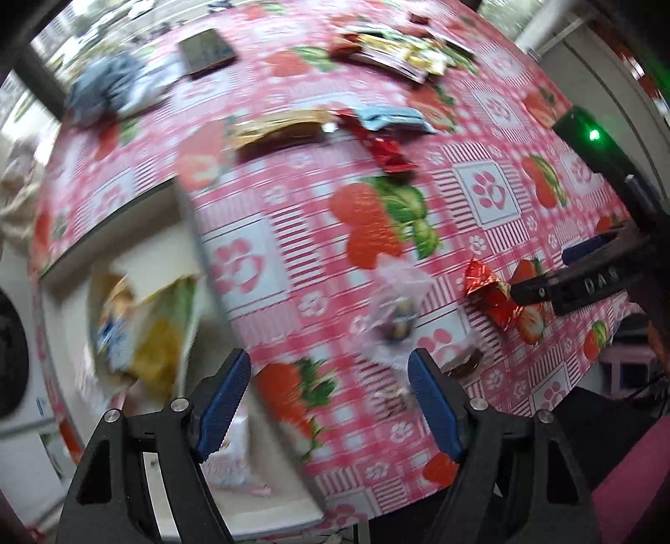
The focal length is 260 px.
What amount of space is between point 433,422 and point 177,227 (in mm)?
236

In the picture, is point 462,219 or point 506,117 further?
point 506,117

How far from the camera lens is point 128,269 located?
0.19 metres

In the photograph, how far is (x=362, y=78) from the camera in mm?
244

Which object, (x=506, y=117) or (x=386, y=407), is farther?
(x=506, y=117)

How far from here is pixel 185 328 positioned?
156 millimetres

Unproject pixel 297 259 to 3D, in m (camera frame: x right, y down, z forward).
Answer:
(-0.026, -0.020, 0.206)

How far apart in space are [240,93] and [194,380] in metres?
0.31

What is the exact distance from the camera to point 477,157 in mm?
237

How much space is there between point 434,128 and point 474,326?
22.0 centimetres

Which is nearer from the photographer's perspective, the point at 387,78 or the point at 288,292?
the point at 288,292

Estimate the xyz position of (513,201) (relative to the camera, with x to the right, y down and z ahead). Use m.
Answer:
(0.212, -0.096, 0.232)

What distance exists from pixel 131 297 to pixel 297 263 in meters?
0.14

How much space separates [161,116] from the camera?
0.725 feet

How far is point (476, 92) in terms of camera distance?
0.26 meters

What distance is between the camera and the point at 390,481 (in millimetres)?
180

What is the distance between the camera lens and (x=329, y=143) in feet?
0.74
